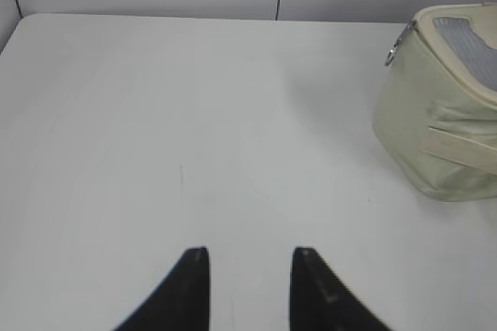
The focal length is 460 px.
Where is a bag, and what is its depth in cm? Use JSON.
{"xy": [450, 122], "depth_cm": 41.3}
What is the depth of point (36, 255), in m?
0.40
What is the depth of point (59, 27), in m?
0.67
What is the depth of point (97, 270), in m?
0.39
